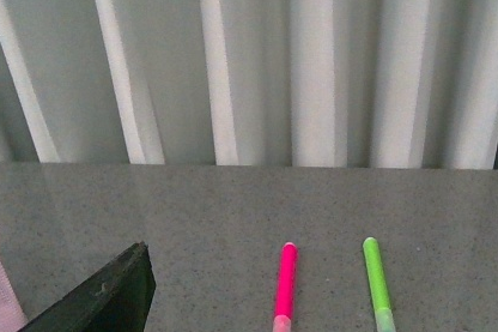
If I want the fingers aimed exactly at the pink pen, how do I shift them without going forward? -> Aiming the tool tip at the pink pen without moving forward requires 2.4 cm left and 25.9 cm down.
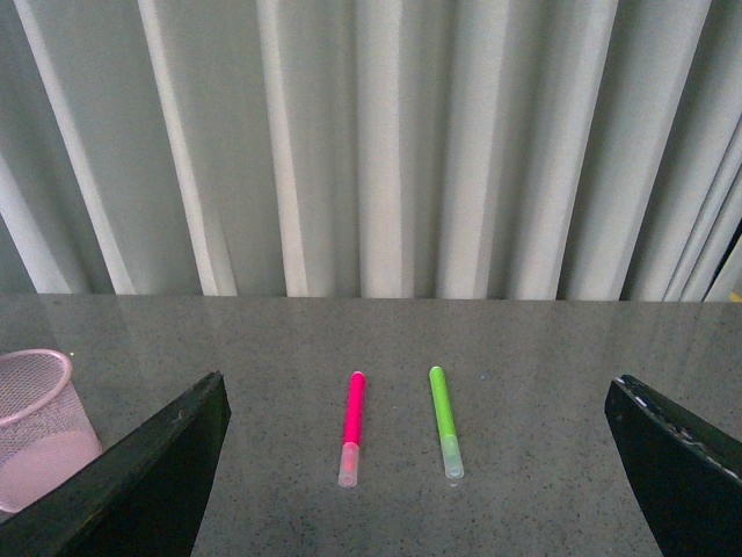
If I want the fingers aimed exactly at the pink pen, how do I shift them without going forward? -> Aiming the tool tip at the pink pen without moving forward requires 2.6 cm left and 25.9 cm down.
